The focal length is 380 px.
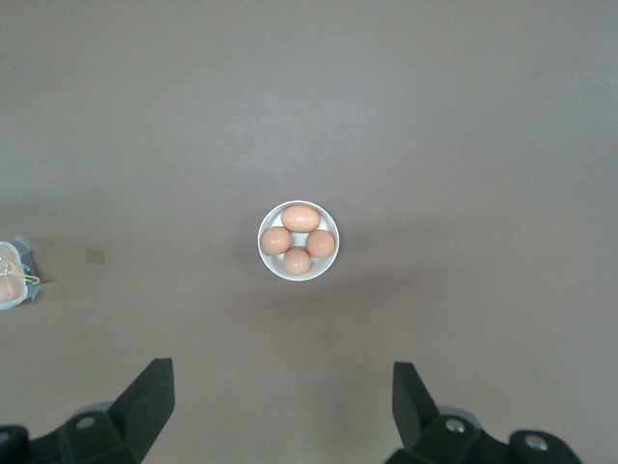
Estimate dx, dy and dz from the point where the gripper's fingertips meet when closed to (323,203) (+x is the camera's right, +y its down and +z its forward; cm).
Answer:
(2.9, -10.7, 42.2)

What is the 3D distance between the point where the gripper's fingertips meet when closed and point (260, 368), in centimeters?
50.3

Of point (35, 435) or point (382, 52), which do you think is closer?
point (382, 52)

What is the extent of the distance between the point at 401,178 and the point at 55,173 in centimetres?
53.9

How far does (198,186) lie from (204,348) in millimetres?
270

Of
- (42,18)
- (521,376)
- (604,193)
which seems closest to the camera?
(42,18)

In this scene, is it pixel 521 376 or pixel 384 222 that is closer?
pixel 384 222

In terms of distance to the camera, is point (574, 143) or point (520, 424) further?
point (520, 424)

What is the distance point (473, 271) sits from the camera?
604 millimetres

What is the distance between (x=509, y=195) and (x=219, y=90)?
1.560 feet

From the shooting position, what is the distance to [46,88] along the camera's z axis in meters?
0.56

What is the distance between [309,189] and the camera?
0.58 meters

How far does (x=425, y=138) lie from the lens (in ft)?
1.87

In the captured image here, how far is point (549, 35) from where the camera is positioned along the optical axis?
545 millimetres

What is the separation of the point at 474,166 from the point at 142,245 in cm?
53.8

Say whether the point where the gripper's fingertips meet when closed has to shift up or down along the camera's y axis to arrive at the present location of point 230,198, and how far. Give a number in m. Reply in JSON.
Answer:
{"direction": "up", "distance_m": 0.114}

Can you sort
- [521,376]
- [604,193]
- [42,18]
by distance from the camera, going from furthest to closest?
1. [521,376]
2. [604,193]
3. [42,18]

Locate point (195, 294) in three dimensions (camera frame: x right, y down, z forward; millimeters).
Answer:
(-189, 99, 610)

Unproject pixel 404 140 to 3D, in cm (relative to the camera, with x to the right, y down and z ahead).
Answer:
(14.2, -14.2, 57.1)

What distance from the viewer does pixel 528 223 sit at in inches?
23.29

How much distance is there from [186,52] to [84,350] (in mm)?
511

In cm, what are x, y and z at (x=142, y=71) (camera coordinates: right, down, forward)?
(-25.2, -24.3, 55.4)

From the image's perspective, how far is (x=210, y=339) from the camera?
2.043ft

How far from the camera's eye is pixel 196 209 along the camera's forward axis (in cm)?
58.7

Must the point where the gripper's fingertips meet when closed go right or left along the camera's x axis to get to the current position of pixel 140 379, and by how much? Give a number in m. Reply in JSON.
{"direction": "left", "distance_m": 0.049}

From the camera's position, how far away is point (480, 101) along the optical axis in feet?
1.84

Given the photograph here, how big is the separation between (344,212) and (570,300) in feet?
1.32
